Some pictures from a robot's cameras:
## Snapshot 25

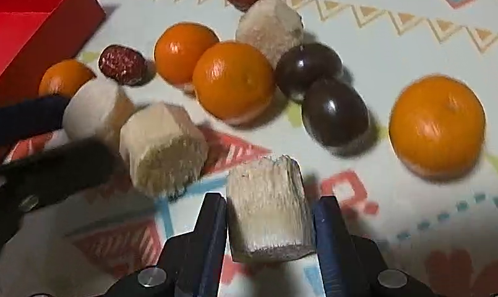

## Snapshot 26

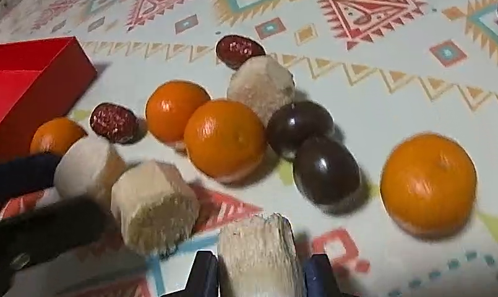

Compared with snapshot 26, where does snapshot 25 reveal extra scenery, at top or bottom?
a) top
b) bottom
b) bottom
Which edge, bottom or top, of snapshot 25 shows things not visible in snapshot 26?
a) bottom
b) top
a) bottom
